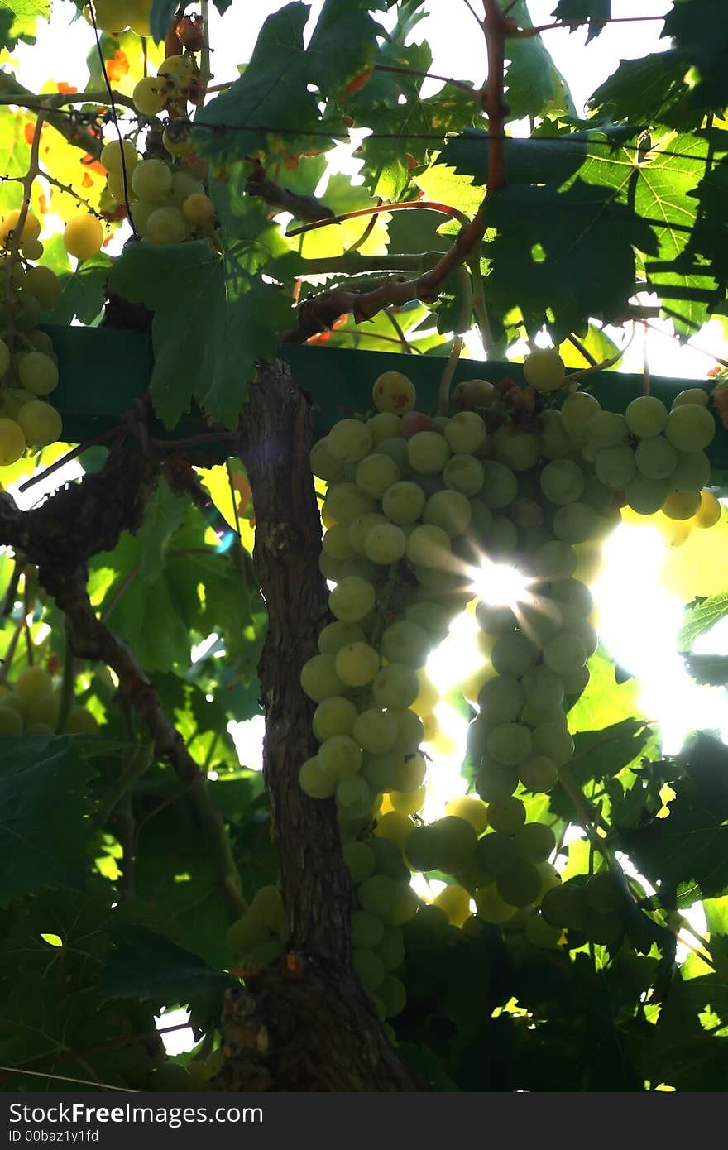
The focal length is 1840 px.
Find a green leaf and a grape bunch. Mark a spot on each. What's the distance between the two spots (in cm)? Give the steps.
Green leaf: at (205, 318), depth ≈ 84.8 cm
Grape bunch: at (529, 636), depth ≈ 78.1 cm
Gap across the image ≈ 20.4 cm
Depth gap = 84.8 − 78.1 = 6.7 cm
Distance = √(gap across the image² + depth gap²) = √(20.4² + 6.7²) = 21.5 cm
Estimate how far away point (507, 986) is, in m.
0.84
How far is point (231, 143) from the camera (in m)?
0.79
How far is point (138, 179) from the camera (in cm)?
90.5
